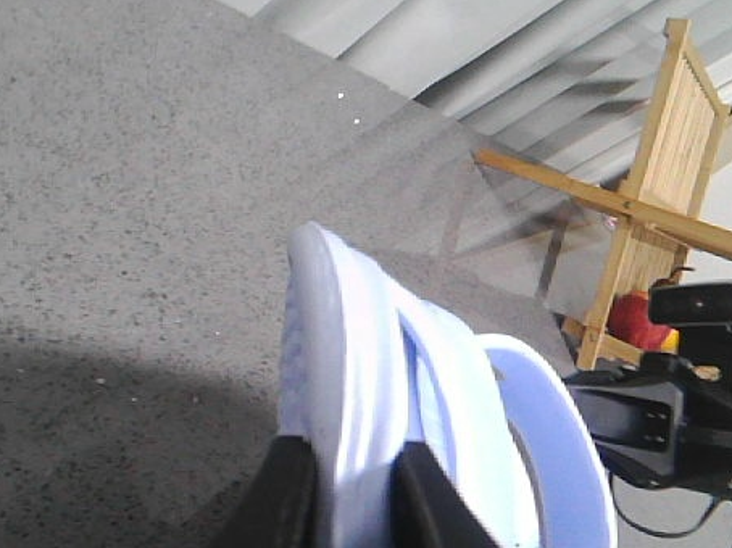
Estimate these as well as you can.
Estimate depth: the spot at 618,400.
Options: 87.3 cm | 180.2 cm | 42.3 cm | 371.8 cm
42.3 cm

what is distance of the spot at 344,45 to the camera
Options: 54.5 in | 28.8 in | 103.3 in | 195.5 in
28.8 in

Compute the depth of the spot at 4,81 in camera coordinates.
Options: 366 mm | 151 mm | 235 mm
366 mm

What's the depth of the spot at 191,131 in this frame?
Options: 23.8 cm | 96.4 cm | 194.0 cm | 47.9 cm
47.9 cm

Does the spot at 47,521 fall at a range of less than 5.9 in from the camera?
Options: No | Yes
No

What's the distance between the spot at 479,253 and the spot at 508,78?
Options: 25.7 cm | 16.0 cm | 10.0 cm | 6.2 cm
25.7 cm

